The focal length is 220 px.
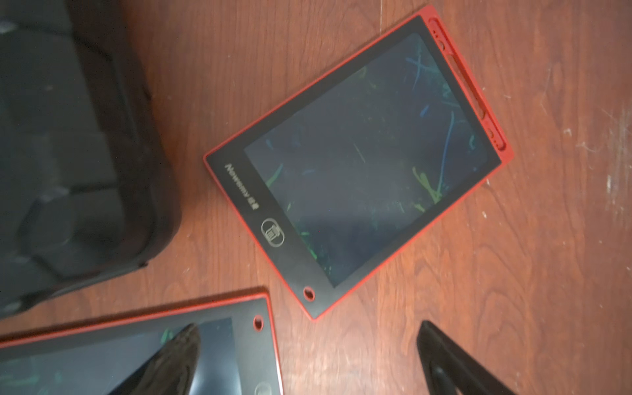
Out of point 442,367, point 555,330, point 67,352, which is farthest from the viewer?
point 555,330

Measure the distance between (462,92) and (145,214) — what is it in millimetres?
245

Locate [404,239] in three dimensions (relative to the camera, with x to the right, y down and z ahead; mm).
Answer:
(76, 28, 181)

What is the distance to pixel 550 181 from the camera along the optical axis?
202 millimetres

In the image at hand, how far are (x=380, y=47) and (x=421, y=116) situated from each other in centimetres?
6.2

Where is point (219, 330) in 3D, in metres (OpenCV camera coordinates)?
(-0.068, 0.087, 0.162)

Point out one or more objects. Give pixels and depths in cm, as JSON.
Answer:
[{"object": "tilted tablet", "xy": [358, 164], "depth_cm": 17.7}]

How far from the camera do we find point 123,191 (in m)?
0.10

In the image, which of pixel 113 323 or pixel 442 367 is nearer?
pixel 442 367

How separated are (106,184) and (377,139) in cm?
17.1

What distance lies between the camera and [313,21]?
0.17 meters

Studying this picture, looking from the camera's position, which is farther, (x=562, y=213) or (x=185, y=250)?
(x=562, y=213)

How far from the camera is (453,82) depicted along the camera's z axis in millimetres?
187

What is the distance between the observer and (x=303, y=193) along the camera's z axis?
17.0 centimetres

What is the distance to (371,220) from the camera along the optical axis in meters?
0.18

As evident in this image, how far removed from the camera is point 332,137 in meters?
0.17

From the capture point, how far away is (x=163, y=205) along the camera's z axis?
122mm

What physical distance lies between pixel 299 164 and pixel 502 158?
179 millimetres
